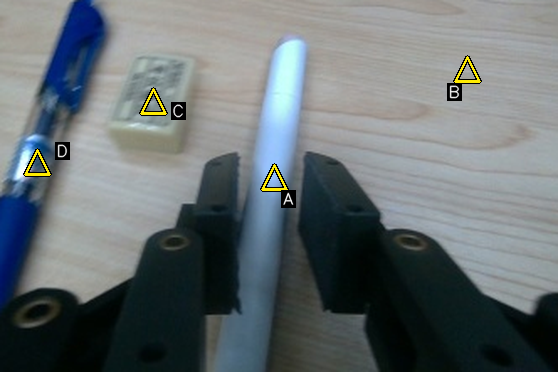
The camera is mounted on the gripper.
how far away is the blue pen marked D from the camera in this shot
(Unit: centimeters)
About 11.2 cm.
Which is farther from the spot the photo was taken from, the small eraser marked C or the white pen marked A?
The small eraser lies farther out.
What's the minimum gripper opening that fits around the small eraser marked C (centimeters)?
roughly 2.2 cm
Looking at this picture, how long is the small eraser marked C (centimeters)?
I'd say 3.3 cm.
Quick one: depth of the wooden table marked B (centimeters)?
13.9 cm.
